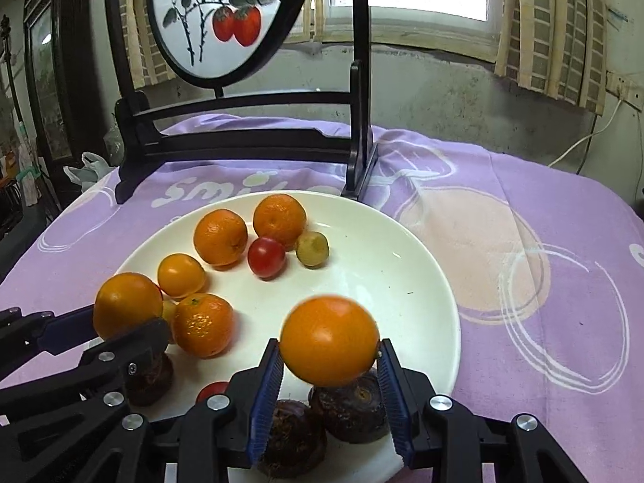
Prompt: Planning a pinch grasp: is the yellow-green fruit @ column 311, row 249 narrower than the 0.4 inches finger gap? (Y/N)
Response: N

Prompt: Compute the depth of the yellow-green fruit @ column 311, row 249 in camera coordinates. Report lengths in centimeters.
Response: That's 22.1 centimeters.

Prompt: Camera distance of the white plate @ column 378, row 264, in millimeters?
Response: Maybe 225 millimeters.

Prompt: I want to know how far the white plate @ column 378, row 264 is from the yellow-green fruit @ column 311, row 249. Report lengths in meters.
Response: It's about 0.052 meters.

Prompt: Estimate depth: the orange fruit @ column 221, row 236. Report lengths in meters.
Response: It's about 0.214 meters away.

